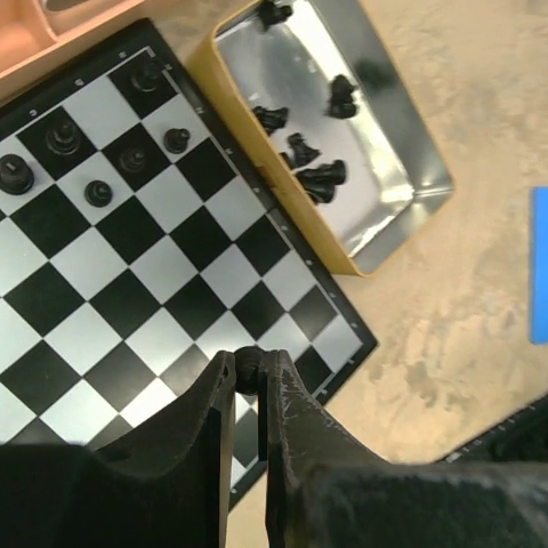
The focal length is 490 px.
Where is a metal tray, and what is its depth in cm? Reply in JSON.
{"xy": [283, 62], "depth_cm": 35.6}
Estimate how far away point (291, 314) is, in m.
0.353
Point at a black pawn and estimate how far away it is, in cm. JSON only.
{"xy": [10, 174], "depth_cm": 25.7}
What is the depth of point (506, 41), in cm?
46.8
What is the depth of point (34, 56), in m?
0.247
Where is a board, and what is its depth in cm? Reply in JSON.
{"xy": [14, 308], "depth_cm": 27.1}
